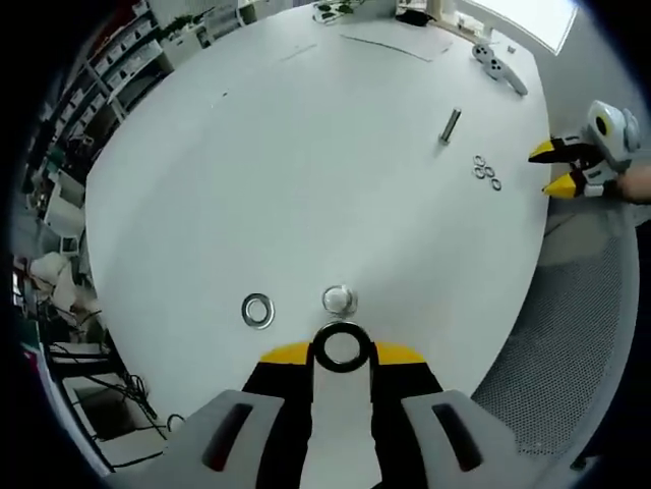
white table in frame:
Yep.
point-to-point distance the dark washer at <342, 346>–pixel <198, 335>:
17 cm.
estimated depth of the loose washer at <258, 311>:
20 cm.
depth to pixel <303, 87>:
29 cm.
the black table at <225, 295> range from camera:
No black table visible.
